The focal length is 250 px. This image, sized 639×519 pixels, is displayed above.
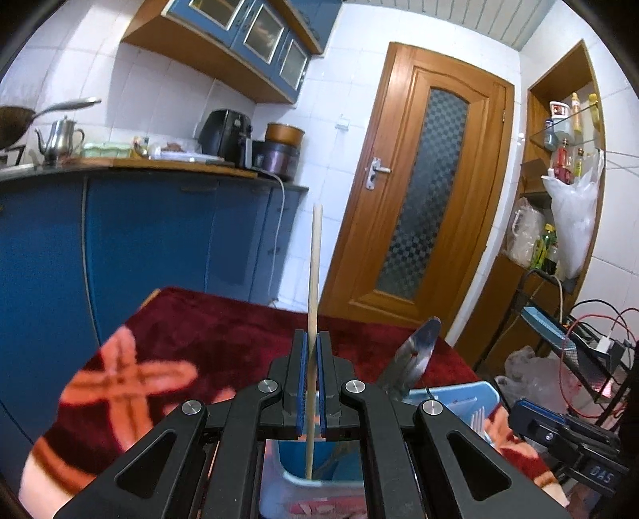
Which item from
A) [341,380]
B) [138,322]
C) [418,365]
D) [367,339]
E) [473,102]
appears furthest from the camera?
[473,102]

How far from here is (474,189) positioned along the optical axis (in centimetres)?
112.6

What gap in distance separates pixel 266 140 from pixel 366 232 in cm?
76.8

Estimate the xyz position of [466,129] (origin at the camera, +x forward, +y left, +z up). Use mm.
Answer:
(1034, -870, 820)

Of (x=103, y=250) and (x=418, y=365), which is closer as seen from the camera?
(x=418, y=365)

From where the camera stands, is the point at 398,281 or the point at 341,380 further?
the point at 398,281

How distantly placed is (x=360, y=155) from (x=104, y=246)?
1.29 m

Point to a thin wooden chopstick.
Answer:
(314, 280)

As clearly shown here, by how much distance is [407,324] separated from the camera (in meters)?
1.41

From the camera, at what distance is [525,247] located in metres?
0.86

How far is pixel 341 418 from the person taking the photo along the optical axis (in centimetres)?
7.1

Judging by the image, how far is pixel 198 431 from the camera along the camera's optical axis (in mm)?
61

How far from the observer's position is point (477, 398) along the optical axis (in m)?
0.17

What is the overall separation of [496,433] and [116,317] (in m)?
0.84

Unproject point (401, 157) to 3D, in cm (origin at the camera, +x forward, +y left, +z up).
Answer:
(116.6, -46.9, 62.4)

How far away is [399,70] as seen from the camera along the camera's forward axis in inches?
39.39

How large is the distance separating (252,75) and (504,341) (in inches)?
61.32

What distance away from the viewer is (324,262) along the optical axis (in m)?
1.53
